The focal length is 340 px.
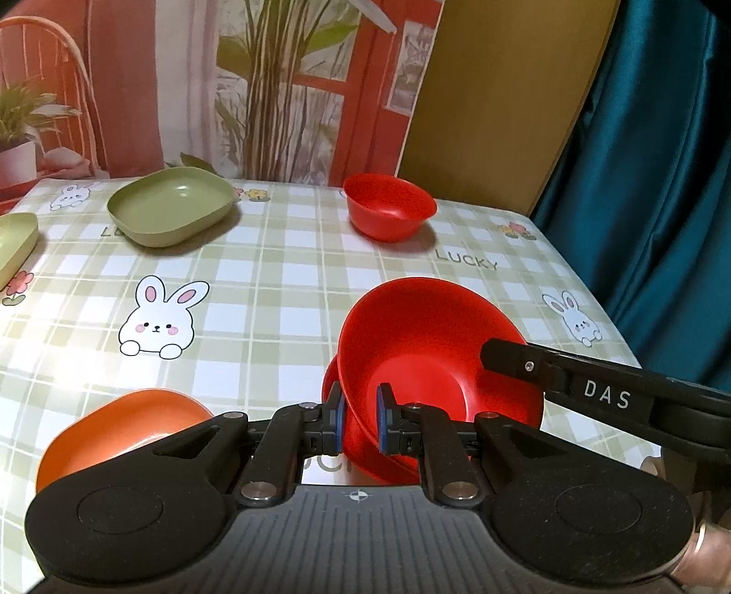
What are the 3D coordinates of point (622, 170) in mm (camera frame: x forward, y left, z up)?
(430, -462, 241)

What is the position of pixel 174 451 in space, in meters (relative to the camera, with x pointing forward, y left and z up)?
(0.071, 0.046, -0.036)

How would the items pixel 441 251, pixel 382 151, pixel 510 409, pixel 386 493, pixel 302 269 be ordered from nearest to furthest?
pixel 386 493
pixel 510 409
pixel 302 269
pixel 441 251
pixel 382 151

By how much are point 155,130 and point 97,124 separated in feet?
0.366

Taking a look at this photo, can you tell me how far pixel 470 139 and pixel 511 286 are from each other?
29.7 cm

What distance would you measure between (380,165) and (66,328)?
49.5 cm

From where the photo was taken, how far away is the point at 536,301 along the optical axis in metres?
0.402

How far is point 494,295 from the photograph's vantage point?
1.274 ft

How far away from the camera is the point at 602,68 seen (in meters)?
0.384

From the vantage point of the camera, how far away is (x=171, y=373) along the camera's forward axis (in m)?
0.235

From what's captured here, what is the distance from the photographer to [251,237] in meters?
0.369

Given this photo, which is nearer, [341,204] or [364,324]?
[364,324]

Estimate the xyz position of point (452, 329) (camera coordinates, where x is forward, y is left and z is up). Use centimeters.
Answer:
(20.7, -5.8, -1.3)

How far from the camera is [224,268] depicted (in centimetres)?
32.6

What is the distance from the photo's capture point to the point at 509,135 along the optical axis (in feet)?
1.698

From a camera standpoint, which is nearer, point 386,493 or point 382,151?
point 386,493

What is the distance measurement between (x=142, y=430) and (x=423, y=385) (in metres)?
0.192

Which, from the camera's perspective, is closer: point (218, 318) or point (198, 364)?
point (198, 364)

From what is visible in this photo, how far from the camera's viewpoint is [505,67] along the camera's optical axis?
428mm

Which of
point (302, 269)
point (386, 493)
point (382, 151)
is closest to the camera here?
point (386, 493)

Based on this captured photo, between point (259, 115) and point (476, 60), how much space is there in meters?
0.359

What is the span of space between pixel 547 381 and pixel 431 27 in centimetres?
48.4

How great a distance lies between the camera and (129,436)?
18.3 cm
